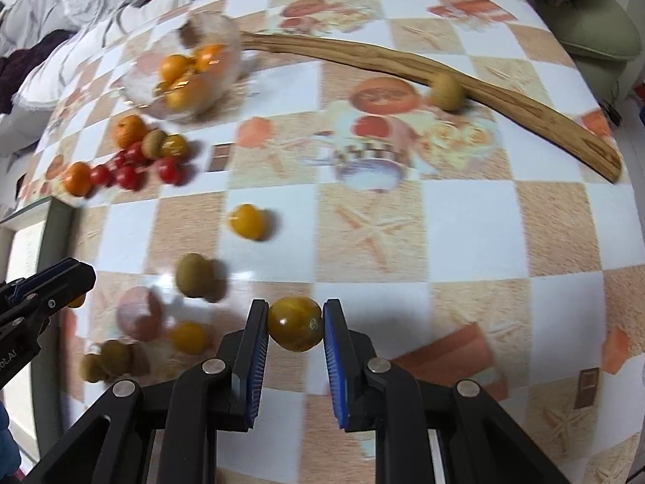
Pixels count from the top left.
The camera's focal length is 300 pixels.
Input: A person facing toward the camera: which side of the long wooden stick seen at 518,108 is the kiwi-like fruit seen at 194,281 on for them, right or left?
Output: Right
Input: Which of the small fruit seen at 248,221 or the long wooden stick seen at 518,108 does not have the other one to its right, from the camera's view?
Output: The long wooden stick
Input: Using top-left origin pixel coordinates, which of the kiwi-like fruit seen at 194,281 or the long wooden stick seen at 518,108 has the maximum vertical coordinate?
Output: The kiwi-like fruit
